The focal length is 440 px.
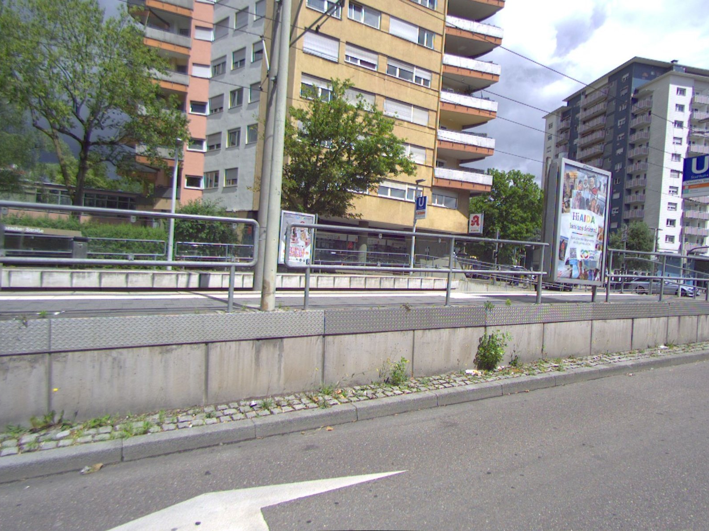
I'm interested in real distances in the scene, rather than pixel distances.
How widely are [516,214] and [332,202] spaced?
21063mm

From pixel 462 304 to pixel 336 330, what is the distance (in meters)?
1.86

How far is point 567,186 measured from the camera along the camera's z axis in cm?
674

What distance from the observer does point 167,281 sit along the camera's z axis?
1216 cm

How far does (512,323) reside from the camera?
6115 mm

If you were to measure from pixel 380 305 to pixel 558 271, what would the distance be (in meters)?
3.35

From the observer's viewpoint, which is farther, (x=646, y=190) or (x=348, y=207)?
(x=646, y=190)

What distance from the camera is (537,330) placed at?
6.40 m

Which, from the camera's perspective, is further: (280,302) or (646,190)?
(646,190)

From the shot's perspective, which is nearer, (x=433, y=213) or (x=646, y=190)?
(x=433, y=213)

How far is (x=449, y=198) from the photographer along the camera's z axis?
35372mm

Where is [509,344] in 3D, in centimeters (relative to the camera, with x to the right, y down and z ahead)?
(221, 109, 614)

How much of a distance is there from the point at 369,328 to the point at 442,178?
96.4 feet

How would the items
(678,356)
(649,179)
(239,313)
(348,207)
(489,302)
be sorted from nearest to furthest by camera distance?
(239,313), (489,302), (678,356), (348,207), (649,179)

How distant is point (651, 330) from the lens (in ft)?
26.3

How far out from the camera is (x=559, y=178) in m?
6.63

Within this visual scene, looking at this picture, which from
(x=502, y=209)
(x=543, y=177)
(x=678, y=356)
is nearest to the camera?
(x=543, y=177)

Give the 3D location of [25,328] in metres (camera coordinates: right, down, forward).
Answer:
(-2.56, 0.47, 3.52)

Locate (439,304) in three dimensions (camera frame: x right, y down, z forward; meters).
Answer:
(1.08, 0.48, 5.50)

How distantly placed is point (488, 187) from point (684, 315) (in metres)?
34.2

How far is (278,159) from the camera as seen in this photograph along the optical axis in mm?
4507

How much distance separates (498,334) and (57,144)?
1350 inches

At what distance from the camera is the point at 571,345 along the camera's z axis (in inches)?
270
